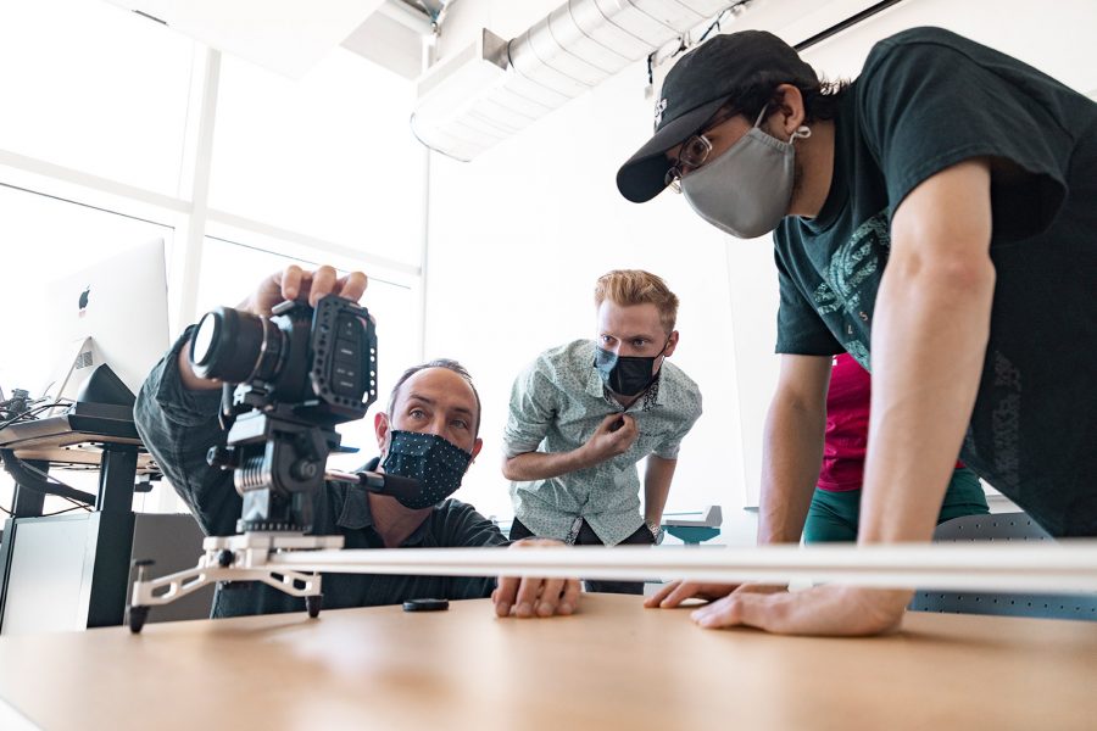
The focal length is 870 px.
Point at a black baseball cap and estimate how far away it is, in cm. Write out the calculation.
Pixel: (707, 96)
Opposite edges: (617, 182), (775, 35)
Span in the image = √((775 - 617)² + (182 - 35)²) = 216 px
True span ≈ 29.3 cm
Depth = focal length · true span / span in the image = 870 · 29.3 / 216 = 118.0 cm
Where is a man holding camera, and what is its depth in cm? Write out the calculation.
Pixel: (346, 507)
Opposite edges: (149, 375), (577, 591)
Span in the image = √((577 - 149)² + (591 - 375)²) = 479 px
True span ≈ 78.1 cm
Depth = focal length · true span / span in the image = 870 · 78.1 / 479 = 141.9 cm
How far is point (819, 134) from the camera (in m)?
1.210
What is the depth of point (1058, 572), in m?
0.491
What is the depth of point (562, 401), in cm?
218.0
